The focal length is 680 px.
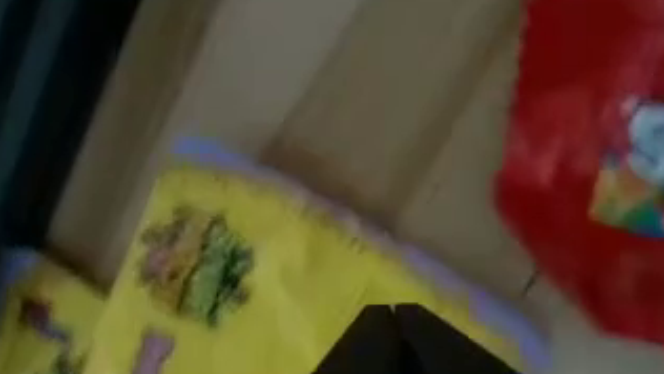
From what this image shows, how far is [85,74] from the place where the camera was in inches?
5.35

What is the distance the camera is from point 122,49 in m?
0.140

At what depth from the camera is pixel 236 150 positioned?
0.136 metres

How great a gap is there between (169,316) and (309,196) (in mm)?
37

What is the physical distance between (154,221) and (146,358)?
1.10 inches

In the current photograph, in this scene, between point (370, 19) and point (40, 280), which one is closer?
point (370, 19)

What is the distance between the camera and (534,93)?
10.9cm

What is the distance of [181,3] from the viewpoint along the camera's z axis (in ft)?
0.438

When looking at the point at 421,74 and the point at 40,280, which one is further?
the point at 40,280

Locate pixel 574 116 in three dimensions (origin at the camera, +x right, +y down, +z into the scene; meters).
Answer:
(0.037, -0.011, 0.106)

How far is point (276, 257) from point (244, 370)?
0.076 ft

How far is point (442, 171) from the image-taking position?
122 millimetres

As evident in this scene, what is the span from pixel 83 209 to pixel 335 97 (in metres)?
0.065

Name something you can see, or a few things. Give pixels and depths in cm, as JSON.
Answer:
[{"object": "yellow packet", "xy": [190, 339], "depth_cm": 13.3}]

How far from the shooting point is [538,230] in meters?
0.112

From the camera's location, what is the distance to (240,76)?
0.434 feet

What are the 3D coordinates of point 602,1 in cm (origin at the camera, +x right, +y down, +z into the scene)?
(4.0, -2.7, 10.1)
